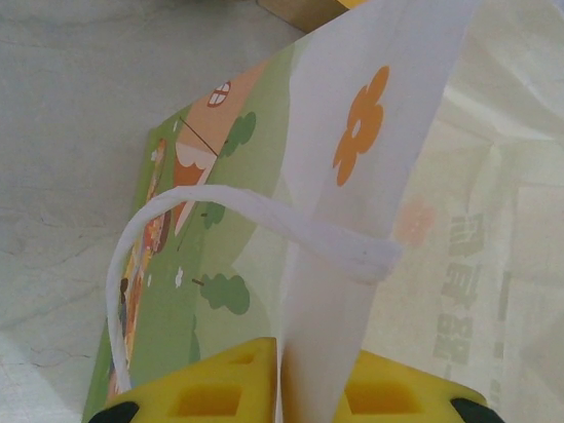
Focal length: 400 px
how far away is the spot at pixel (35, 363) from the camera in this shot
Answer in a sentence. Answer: From the viewpoint of this photo, the spot at pixel (35, 363) is 0.259 m away.
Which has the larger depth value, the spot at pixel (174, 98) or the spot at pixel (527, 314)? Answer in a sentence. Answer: Looking at the spot at pixel (174, 98) and the spot at pixel (527, 314), the one further back is the spot at pixel (174, 98).
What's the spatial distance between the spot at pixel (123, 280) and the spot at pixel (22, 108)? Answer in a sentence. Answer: The direct distance between the spot at pixel (123, 280) and the spot at pixel (22, 108) works out to 0.125 m.
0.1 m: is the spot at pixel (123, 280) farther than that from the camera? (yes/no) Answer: yes
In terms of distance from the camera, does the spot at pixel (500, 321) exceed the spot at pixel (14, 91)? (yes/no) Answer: no
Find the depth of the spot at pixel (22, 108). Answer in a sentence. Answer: The spot at pixel (22, 108) lies at roughly 0.252 m from the camera.
